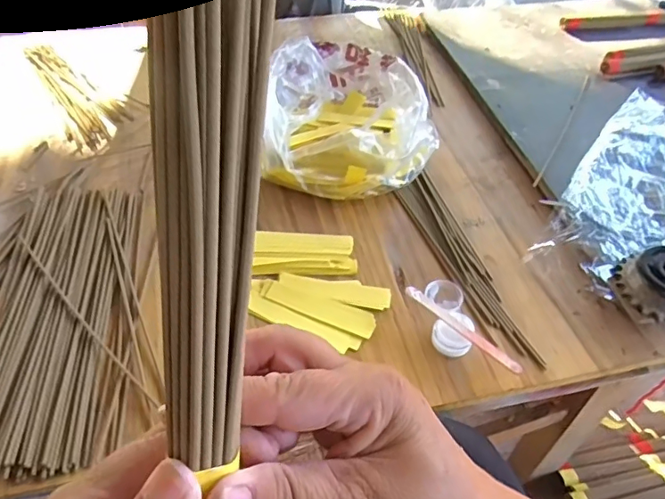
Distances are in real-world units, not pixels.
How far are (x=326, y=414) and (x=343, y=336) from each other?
31.3cm

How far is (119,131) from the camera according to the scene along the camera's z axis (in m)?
0.70

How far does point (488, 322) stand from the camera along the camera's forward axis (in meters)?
0.50

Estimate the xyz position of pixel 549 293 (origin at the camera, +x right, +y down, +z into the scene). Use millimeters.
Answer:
(222, 45, 529)

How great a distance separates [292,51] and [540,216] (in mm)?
371

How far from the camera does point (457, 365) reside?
471 millimetres

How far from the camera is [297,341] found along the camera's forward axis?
0.663 feet

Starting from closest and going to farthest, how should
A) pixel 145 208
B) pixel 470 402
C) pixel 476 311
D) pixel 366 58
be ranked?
pixel 470 402, pixel 476 311, pixel 145 208, pixel 366 58

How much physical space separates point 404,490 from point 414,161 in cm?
49.6

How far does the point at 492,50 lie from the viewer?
860mm

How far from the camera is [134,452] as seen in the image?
17.2 cm

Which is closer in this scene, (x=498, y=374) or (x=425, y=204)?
(x=498, y=374)

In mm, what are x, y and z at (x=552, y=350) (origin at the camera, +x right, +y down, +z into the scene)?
(204, 94, 483)

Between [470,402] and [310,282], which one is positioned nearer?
[470,402]

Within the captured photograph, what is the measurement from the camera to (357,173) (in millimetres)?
575

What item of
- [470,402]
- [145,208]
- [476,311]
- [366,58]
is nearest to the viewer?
[470,402]

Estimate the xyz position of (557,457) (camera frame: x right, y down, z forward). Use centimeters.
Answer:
(32.1, 29.7, 73.9)

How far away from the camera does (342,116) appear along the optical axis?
28.03 inches

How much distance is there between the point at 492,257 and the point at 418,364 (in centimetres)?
16.2

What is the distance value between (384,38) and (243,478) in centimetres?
86.6

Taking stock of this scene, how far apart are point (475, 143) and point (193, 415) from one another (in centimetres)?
62.1

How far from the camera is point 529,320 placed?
504 millimetres

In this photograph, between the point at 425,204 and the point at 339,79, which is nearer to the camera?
the point at 425,204
